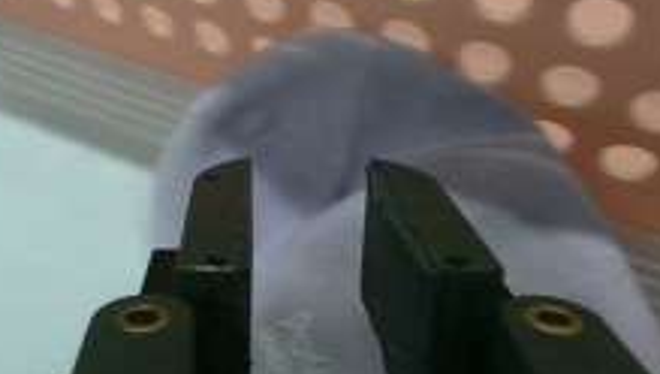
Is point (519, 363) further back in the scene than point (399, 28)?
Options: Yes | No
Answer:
No
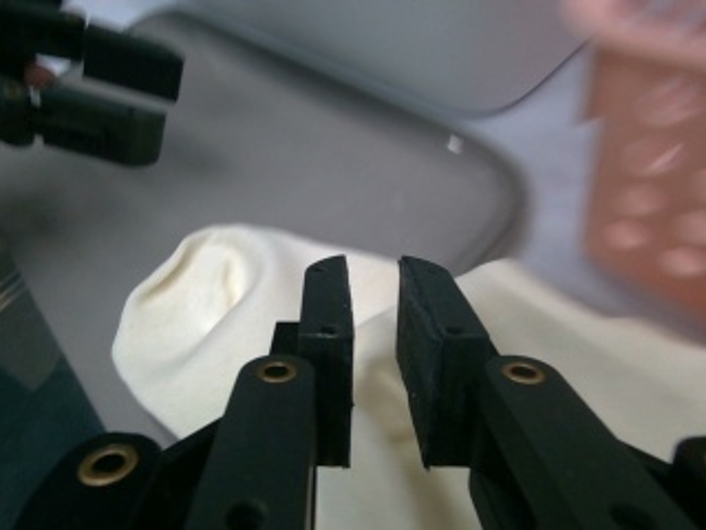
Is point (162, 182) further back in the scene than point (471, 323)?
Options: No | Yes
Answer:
Yes
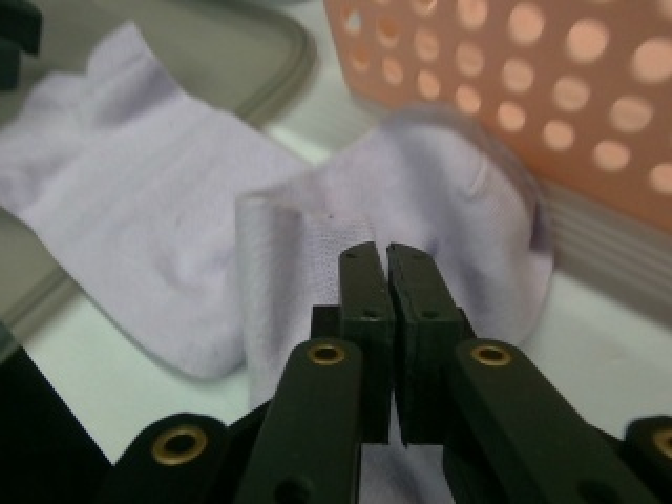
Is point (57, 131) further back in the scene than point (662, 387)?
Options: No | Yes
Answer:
Yes
